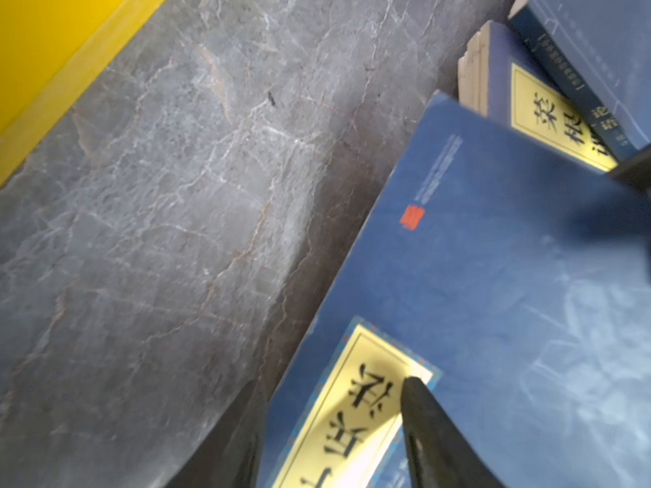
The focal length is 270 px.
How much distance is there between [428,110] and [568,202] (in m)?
0.052

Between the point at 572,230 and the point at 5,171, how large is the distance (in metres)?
0.182

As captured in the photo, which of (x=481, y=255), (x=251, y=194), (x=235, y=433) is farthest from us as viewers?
(x=251, y=194)

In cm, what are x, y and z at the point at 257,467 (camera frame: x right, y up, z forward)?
(-2.1, -6.4, 8.6)

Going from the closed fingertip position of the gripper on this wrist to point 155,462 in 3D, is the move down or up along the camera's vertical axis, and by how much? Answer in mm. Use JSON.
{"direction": "down", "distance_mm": 25}

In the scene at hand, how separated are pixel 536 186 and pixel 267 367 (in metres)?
0.115

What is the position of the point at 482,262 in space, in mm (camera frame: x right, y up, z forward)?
(52, -6, 90)

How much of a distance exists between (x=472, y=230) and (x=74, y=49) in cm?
14.0

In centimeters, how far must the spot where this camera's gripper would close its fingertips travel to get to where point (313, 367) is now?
1.1

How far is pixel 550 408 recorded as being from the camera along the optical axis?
0.091m

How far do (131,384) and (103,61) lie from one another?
0.354ft

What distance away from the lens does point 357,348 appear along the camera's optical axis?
0.095m

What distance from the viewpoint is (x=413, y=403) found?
8.2 cm

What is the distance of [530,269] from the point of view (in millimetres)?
88

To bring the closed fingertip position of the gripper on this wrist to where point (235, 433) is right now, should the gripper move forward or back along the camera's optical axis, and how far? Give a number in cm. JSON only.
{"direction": "back", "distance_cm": 2.6}

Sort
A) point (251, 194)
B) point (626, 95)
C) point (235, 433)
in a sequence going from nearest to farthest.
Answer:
point (235, 433) < point (251, 194) < point (626, 95)

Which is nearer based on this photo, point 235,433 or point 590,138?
point 235,433

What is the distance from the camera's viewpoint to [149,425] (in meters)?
0.102

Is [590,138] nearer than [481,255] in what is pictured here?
No

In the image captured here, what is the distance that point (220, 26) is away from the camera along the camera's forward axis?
0.359 feet

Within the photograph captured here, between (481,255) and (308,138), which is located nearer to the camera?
(481,255)

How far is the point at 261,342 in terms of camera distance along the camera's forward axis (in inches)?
4.44

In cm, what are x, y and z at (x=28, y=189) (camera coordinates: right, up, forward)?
(-9.9, 1.7, 9.3)

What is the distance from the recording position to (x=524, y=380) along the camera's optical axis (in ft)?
0.297

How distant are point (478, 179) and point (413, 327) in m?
0.050

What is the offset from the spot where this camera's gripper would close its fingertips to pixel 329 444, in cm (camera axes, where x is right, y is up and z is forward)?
(0.1, -1.4, 0.0)

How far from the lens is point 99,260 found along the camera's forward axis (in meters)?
0.098
